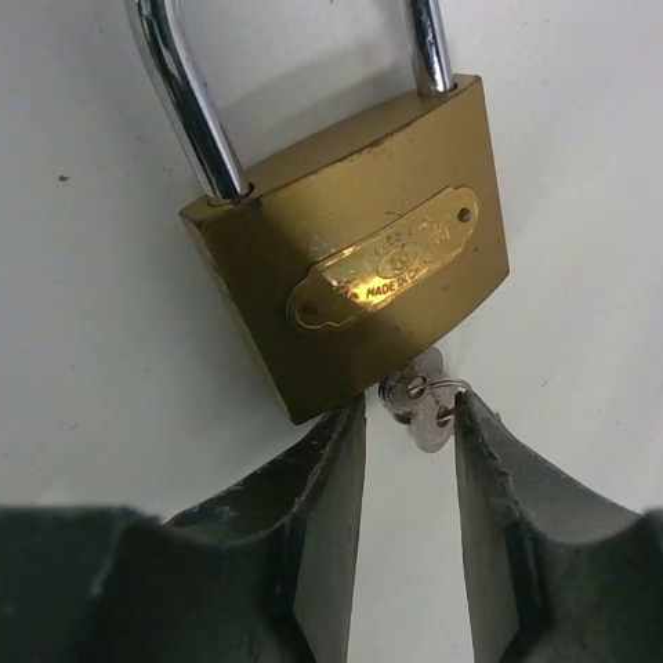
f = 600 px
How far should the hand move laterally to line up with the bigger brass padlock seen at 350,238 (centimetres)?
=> 1.0 cm left
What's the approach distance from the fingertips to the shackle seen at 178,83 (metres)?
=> 0.007 m
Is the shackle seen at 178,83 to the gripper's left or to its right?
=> left
